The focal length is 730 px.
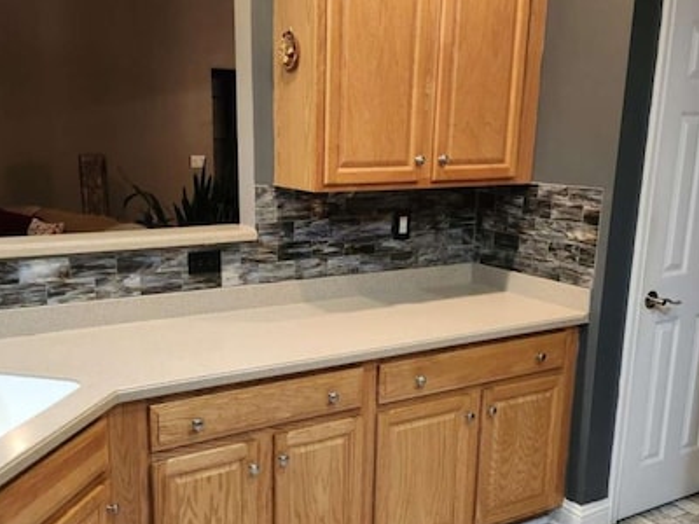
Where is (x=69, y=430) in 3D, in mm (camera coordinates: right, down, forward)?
(-631, 379, 1588)

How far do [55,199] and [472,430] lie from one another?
4164mm

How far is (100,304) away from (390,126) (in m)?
1.12

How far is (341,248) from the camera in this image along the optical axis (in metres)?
2.84

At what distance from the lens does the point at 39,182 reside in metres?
5.47

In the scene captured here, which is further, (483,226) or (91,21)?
(91,21)

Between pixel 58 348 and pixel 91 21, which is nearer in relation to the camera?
pixel 58 348

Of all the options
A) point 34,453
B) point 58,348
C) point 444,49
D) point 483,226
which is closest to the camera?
point 34,453

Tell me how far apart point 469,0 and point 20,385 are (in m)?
1.88

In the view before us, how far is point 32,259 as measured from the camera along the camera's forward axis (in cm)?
222

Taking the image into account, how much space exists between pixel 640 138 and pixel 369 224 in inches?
39.7

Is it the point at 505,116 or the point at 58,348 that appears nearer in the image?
the point at 58,348

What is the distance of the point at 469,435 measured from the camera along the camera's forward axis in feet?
8.36

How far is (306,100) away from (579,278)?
47.9 inches

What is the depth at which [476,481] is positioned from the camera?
261 centimetres

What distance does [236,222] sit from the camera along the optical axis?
9.61 feet

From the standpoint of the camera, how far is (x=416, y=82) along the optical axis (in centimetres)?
249

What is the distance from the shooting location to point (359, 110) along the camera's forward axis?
2.40 m

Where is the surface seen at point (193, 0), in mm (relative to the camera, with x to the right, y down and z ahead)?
(-1225, -2028, 5758)

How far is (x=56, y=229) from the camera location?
4.22 m

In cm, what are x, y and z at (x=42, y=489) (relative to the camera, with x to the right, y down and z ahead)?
(-67, 50, 153)

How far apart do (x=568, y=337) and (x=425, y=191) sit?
0.81 m

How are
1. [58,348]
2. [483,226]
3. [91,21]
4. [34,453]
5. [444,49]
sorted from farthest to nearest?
[91,21], [483,226], [444,49], [58,348], [34,453]
